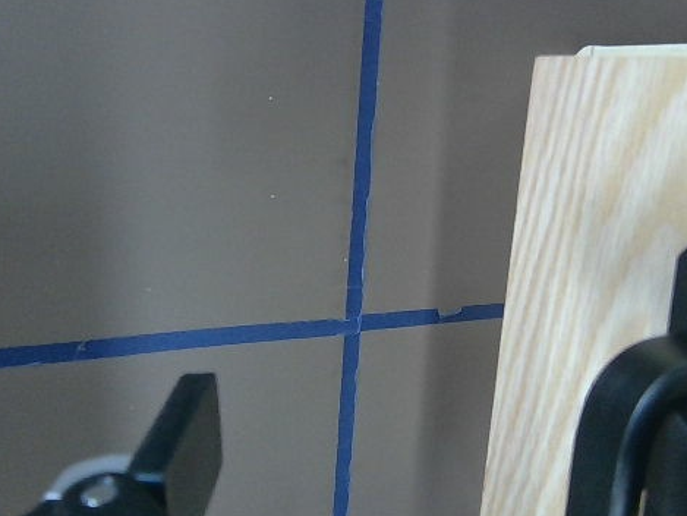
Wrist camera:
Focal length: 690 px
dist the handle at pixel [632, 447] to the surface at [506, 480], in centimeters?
13.0

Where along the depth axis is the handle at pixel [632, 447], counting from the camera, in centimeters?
13.3

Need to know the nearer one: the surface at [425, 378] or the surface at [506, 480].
surface at [506, 480]

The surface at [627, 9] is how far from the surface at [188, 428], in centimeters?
37.7

